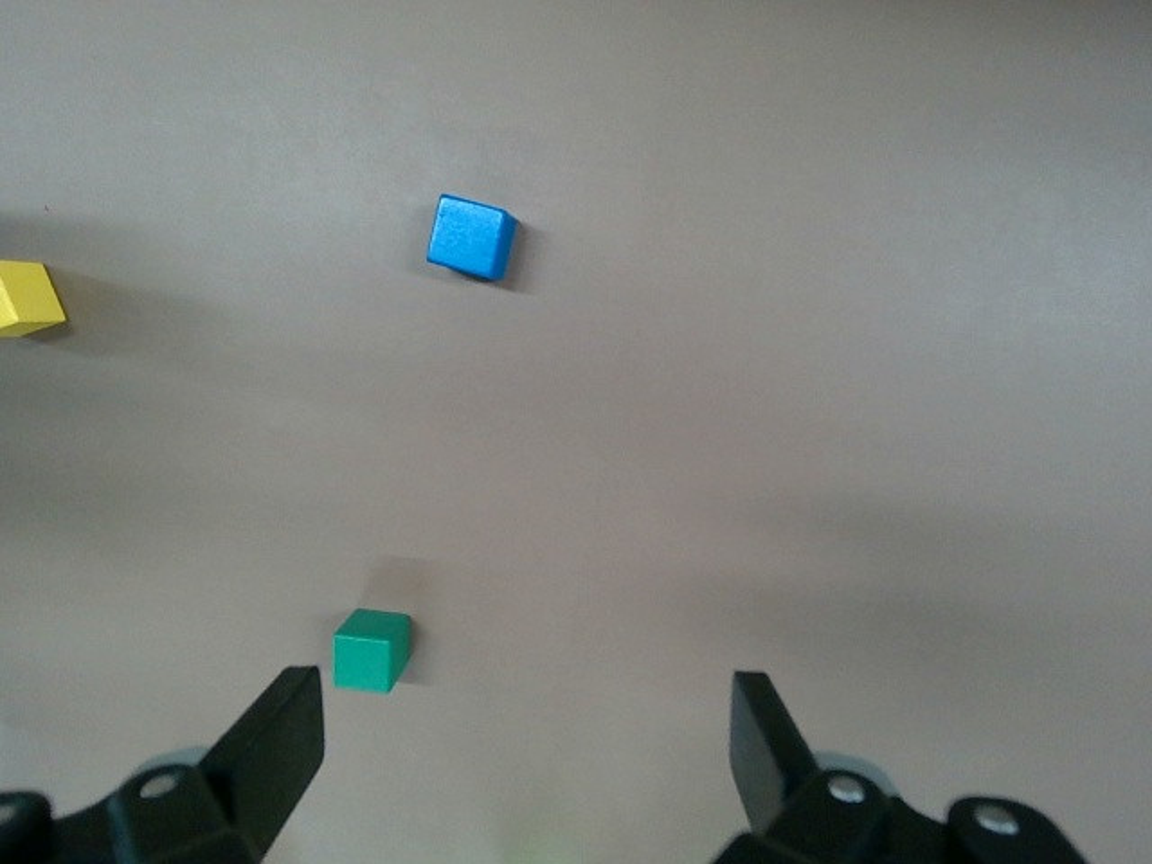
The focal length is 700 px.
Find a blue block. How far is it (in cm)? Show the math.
Pixel: (474, 233)
Edge pixels: (462, 273), (480, 203)
Span in pixels = sqrt((480 - 462)^2 + (273 - 203)^2) = 72 px
Actual span: about 5.1 cm
Distance from the camera = focal length * actual span / span in pixels = 700 * 5.1 / 72 = 49.6 cm
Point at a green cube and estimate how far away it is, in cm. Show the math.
Pixel: (373, 639)
Edge pixels: (366, 690), (375, 610)
Span in pixels = sqrt((375 - 366)^2 + (690 - 610)^2) = 81 px
Actual span: about 6.7 cm
Distance from the camera = focal length * actual span / span in pixels = 700 * 6.7 / 81 = 57.9 cm
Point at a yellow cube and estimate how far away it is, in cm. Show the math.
Pixel: (29, 305)
Edge pixels: (33, 263), (33, 330)
Span in pixels = 330 - 263 = 67 px
Actual span: about 5.6 cm
Distance from the camera = focal length * actual span / span in pixels = 700 * 5.6 / 67 = 58.5 cm
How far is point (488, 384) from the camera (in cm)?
57.1
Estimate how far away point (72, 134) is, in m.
0.555
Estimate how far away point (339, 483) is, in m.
0.597
